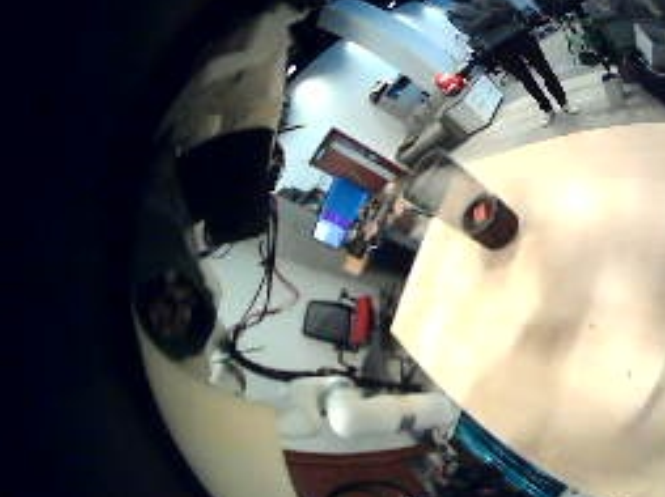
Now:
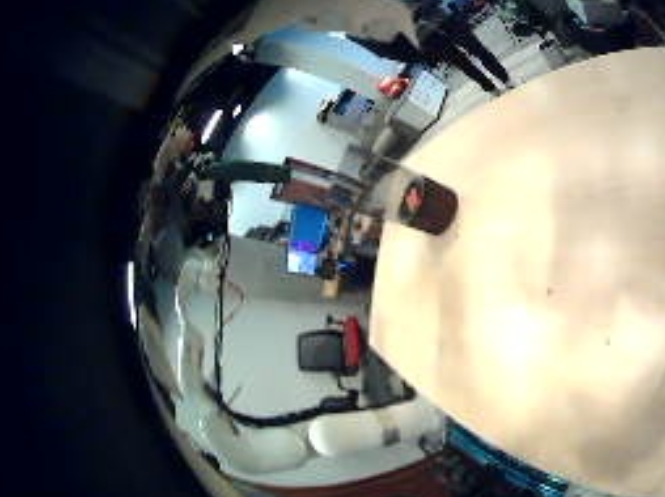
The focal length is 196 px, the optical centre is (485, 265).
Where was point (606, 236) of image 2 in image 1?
[646, 292]
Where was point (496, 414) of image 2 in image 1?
[518, 420]
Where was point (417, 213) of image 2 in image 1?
[486, 229]
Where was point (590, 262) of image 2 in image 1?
[629, 310]
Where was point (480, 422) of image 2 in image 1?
[500, 425]
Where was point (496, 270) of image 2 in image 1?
[546, 297]
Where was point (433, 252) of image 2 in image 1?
[484, 264]
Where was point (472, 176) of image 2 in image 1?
[535, 204]
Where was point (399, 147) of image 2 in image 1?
[444, 143]
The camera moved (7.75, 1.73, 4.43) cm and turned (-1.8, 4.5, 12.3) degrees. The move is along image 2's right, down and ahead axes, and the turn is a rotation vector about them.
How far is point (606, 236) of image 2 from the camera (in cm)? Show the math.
In image 1: (646, 292)
Lens distortion: too large to triangulate
Depth by eye ≈ 21.7 cm
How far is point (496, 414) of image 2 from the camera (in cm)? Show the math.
In image 1: (518, 420)
Lens distortion: too large to triangulate
Depth by eye ≈ 27.2 cm
